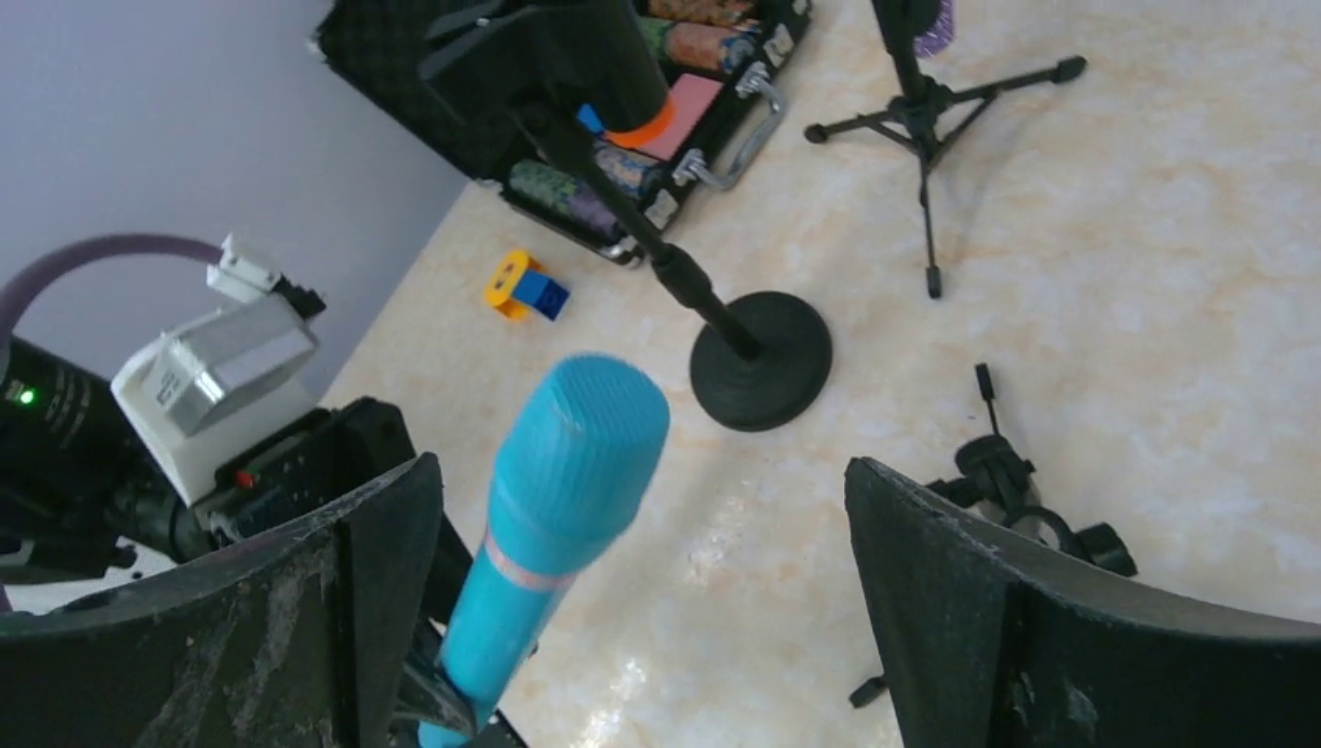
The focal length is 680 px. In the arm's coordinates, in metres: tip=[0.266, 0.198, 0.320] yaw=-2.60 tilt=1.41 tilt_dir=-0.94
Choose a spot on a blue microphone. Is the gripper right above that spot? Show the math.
Blue microphone: at (584, 443)
Spot straight below the gripper: (909, 648)
Offset right in the image ≈ -0.022 m
Offset up in the image ≈ 0.014 m
Image right, in the arm's axes = (cos(yaw), sin(yaw)) = (cos(-2.60), sin(-2.60)) = (-0.857, -0.516)
Image up, in the arm's axes = (-sin(yaw), cos(yaw)) = (0.516, -0.857)
Move = offset right × image right + offset up × image up = -0.022 × (-0.857, -0.516) + 0.014 × (0.516, -0.857) = (0.026, -0.001) m
Target = tip + move = (0.266, 0.198) + (0.026, -0.001) = (0.292, 0.197) m
Distance to move = √(0.026² + (-0.001)²) = 0.026 m
Lined up (within 0.02 m)? 0.026 ≥ 0.02, so no
